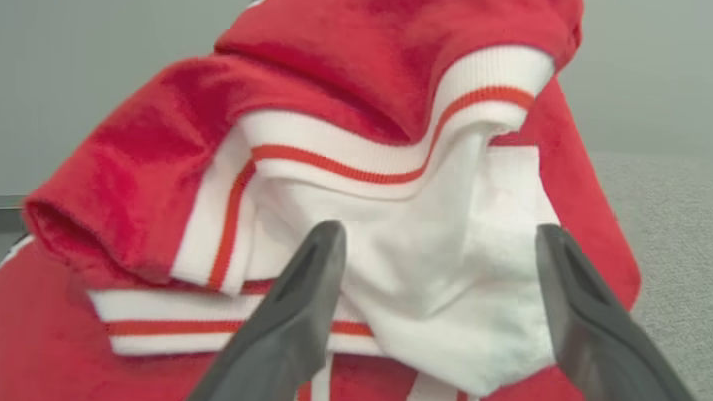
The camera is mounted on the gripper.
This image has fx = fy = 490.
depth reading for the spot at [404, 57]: 5.0 in
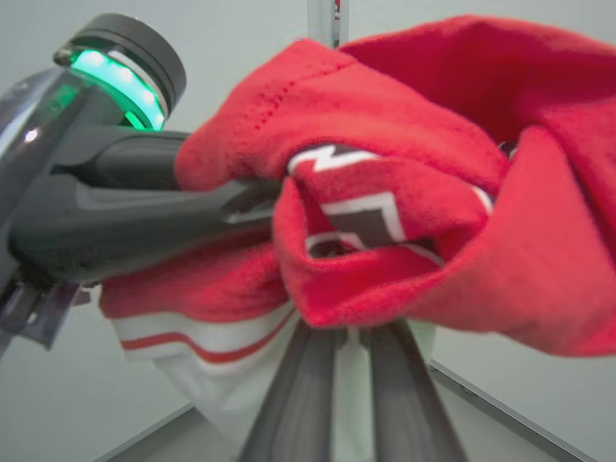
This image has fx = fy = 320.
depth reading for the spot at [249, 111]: 3.4 in
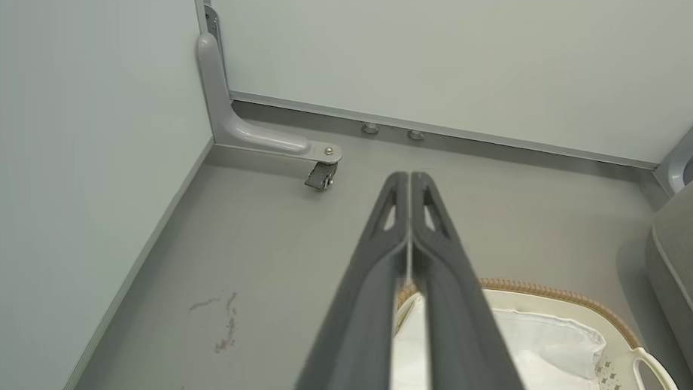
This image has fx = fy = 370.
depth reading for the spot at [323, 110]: 28.5 in
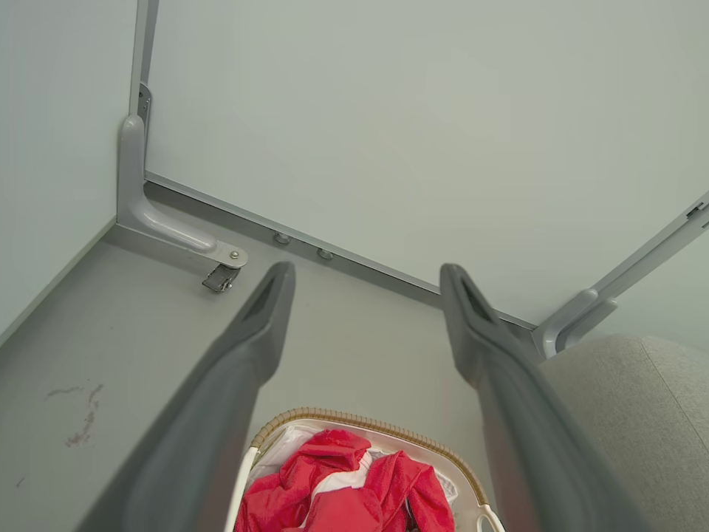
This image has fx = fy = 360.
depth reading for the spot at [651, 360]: 19.3 in
